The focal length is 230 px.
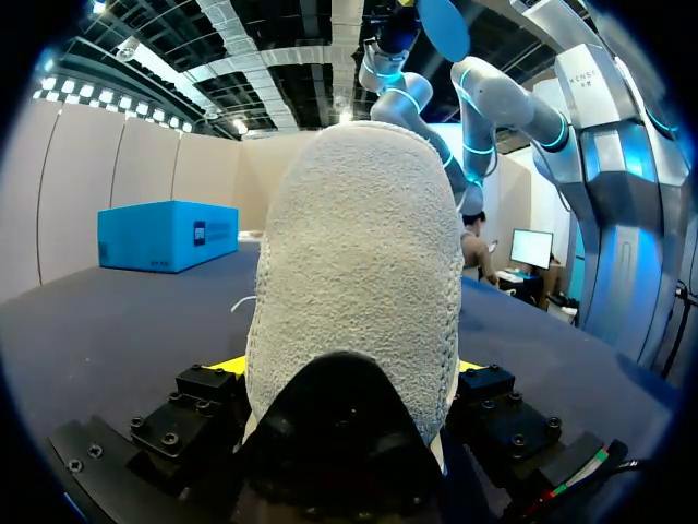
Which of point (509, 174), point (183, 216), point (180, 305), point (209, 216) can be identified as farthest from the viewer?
point (509, 174)

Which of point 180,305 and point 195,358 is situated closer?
point 195,358

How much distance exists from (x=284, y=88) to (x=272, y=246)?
581.9 centimetres

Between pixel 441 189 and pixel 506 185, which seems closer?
pixel 441 189

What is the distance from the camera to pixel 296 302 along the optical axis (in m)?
0.06

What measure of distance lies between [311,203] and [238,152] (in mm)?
3012

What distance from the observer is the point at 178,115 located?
369.6 cm

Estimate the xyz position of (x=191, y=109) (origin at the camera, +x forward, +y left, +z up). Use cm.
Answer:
(374.7, 389.1, 394.3)

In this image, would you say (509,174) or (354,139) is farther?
(509,174)

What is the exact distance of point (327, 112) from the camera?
201.02 inches

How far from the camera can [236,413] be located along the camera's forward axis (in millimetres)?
62

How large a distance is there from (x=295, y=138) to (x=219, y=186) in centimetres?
104.1

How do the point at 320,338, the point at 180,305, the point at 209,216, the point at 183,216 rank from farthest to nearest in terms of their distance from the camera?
1. the point at 209,216
2. the point at 183,216
3. the point at 180,305
4. the point at 320,338

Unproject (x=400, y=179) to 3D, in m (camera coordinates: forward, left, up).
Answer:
(0.061, -0.015, 0.025)

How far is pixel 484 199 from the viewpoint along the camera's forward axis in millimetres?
1992

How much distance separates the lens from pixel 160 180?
1632 millimetres

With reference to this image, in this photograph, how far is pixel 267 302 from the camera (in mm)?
60

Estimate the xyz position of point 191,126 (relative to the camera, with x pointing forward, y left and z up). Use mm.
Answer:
(4224, 4139, 3760)

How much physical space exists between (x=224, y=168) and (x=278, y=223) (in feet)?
9.47

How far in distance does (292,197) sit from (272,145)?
278.1 cm

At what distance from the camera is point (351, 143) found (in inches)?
2.44

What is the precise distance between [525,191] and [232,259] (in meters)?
3.15

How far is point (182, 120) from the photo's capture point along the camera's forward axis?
3.93 m
